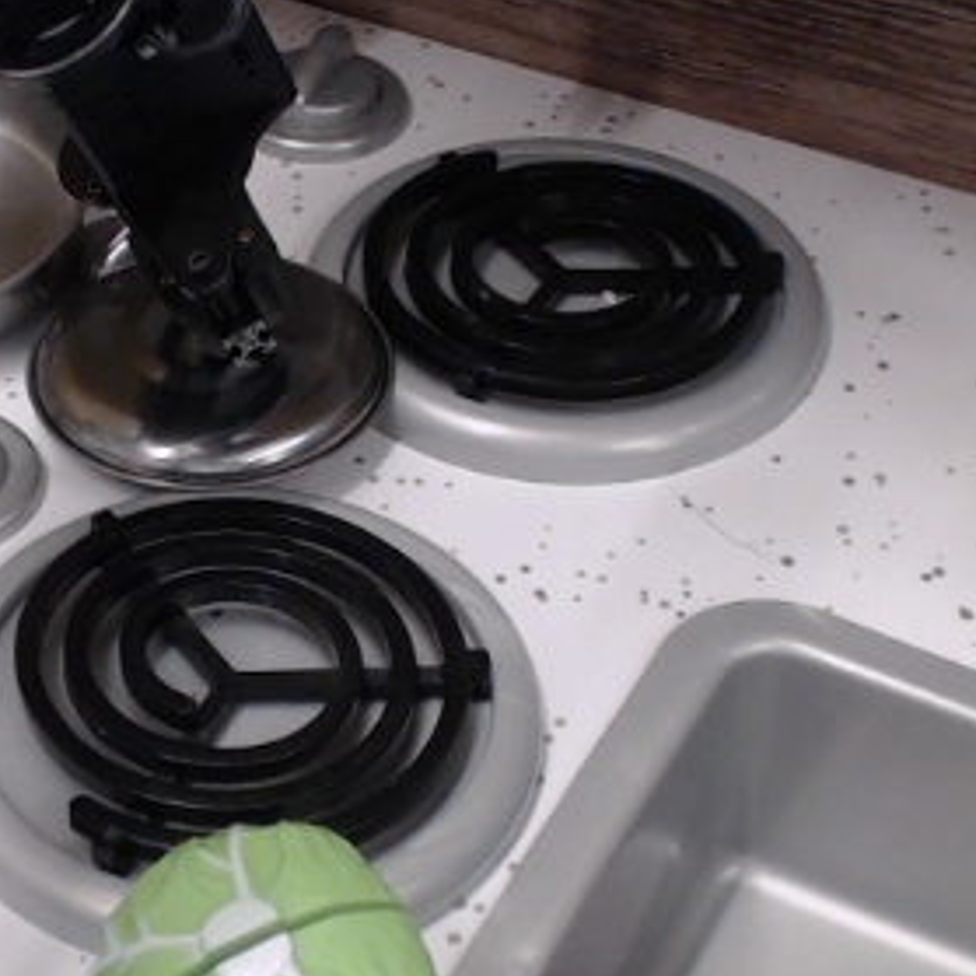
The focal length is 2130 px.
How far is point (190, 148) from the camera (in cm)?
46.6
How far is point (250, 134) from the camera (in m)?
0.462
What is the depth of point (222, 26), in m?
0.444
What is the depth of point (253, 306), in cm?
46.2
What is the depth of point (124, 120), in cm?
45.4
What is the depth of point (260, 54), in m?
0.454
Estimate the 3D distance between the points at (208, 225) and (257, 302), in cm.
2.0
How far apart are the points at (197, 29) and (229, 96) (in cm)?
2.0
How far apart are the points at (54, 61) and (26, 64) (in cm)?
0.6
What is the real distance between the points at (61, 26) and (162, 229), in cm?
4.9
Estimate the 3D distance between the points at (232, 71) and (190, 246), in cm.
3.9
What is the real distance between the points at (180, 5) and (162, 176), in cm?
4.2
